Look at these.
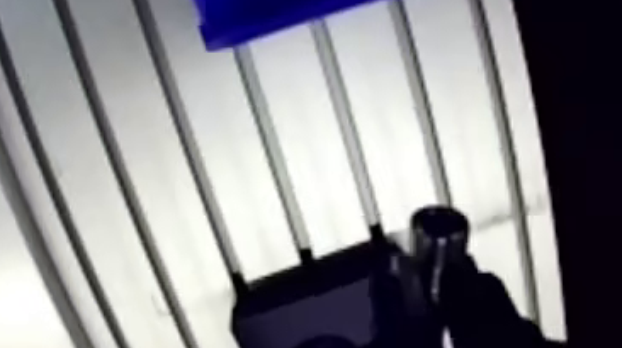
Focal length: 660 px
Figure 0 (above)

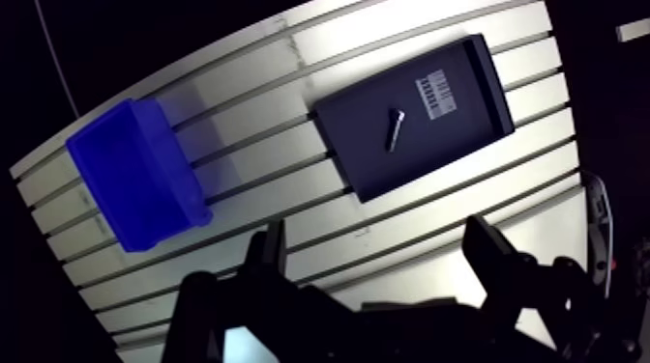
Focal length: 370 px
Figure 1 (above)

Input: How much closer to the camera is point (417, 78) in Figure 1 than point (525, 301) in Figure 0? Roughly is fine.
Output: 6 cm.
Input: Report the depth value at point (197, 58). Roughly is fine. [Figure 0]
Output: 40 cm.
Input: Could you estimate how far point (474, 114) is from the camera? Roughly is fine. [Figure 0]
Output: 42 cm.
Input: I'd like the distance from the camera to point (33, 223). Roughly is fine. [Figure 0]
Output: 42 cm.
